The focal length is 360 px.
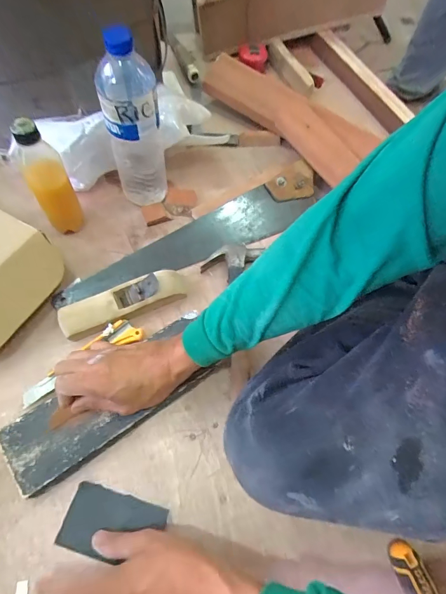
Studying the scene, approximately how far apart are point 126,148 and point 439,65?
127.5 cm

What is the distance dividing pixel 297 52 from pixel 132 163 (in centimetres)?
56.3

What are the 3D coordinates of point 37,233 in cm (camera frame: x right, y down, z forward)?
(-25.6, -8.8, 49.4)

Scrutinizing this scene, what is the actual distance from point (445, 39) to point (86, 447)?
1.524m

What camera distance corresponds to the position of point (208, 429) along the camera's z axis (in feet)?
1.548

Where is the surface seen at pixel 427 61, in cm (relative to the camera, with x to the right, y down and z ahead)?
(70.2, -80.9, 123.0)

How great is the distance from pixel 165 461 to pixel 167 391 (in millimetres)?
91

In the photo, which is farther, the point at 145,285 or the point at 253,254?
the point at 253,254

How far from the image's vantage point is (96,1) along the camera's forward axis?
525 millimetres

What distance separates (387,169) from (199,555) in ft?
1.280

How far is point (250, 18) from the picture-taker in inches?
29.34

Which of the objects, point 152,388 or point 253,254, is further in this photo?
point 253,254

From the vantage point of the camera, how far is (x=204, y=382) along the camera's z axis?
1.611 feet

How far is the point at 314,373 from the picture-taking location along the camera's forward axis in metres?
0.382

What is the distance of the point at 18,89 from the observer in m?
0.496

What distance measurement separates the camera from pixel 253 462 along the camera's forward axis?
34.4 cm

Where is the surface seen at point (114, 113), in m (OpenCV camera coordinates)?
(-0.138, -0.233, 0.455)

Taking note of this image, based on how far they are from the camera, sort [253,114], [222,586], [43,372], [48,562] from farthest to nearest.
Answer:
[253,114]
[43,372]
[48,562]
[222,586]

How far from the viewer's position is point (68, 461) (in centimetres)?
42.7

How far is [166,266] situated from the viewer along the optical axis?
1.920 feet

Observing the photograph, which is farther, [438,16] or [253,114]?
[438,16]

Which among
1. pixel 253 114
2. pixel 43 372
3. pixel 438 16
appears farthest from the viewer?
pixel 438 16

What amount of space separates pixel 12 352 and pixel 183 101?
47.9 cm
